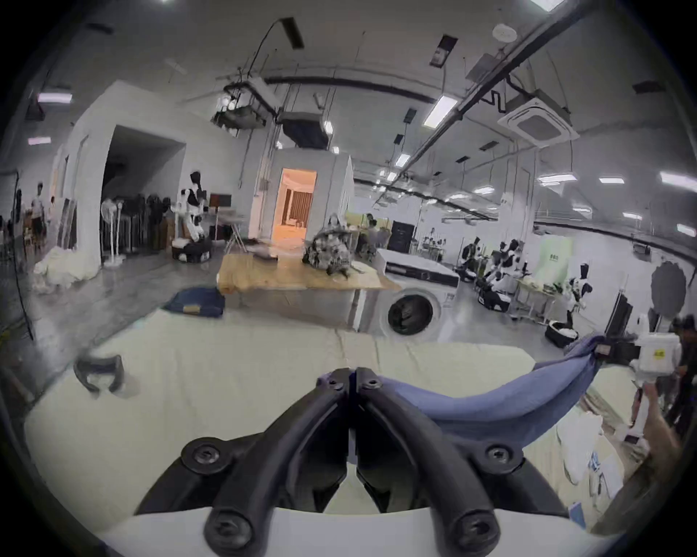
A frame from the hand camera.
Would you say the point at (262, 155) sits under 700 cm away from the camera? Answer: Yes
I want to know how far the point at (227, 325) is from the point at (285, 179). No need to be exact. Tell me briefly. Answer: 637 cm or so.
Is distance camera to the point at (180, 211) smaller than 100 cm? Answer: No
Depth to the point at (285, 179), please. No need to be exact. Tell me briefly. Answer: About 591 cm from the camera.
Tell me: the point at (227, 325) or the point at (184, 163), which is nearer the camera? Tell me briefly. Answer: The point at (227, 325) sits closer.
